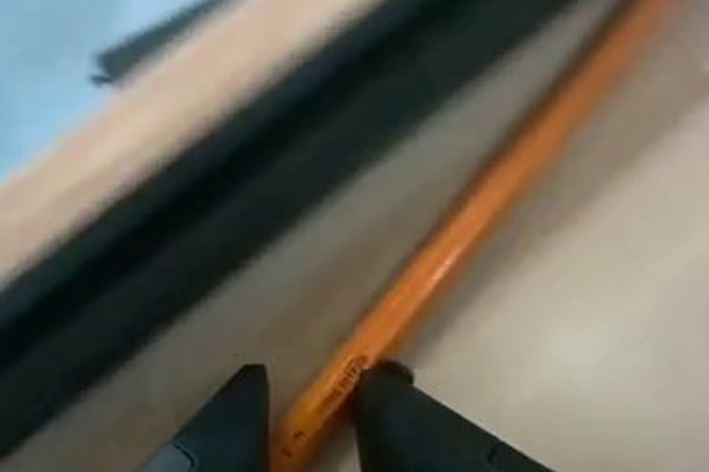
> If you tore the picture into two strips with a vertical tear separating the dark edge rail at pixel column 283, row 137 from the orange pencil at pixel column 489, row 214, which strip would the dark edge rail at pixel column 283, row 137 be on, the right or left strip?
left
> If I stand where the camera is, which way do I move my hand to go from the dark edge rail at pixel column 283, row 137 to the orange pencil at pixel column 489, row 214, left or right?
right
